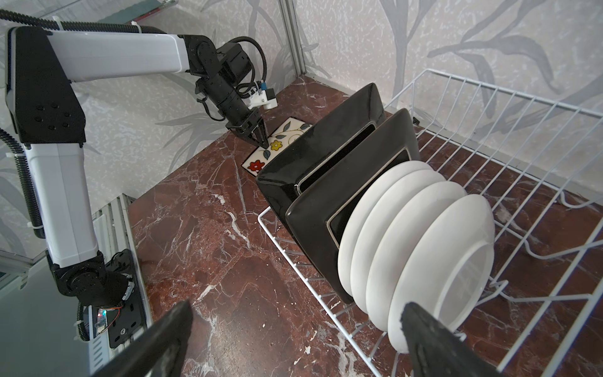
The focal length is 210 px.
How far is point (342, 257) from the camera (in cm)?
25.1
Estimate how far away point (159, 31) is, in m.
0.368
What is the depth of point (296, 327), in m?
0.356
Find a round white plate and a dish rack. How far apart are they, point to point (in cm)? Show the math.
Round white plate: pixel (440, 194), depth ≈ 23.3 cm
Dish rack: pixel (524, 160), depth ≈ 41.1 cm
Offset across the image ≈ 29.3 cm
Depth offset = 41.1 - 23.3 = 17.8 cm
Straight-line distance = sqrt(offset across the image^2 + depth offset^2) = sqrt(29.3^2 + 17.8^2) = 34.3 cm
